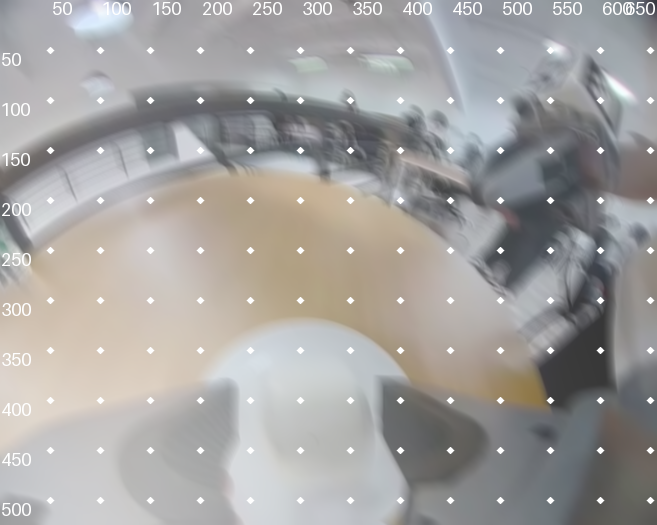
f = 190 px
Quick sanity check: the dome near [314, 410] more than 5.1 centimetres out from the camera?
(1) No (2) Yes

2

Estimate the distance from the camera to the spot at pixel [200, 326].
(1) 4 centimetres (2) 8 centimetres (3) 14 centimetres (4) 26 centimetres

3

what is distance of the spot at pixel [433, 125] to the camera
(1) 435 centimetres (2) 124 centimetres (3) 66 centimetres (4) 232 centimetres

4

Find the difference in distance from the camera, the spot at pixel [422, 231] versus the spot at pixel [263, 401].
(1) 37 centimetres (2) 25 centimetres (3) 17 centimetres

2

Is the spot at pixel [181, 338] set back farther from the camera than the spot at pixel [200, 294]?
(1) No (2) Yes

1

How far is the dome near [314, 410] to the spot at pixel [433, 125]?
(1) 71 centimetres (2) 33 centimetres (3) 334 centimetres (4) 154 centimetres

3

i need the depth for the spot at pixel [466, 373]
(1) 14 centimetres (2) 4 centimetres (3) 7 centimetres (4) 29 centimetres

1

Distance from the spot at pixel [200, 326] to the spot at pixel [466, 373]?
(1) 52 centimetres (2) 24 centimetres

2

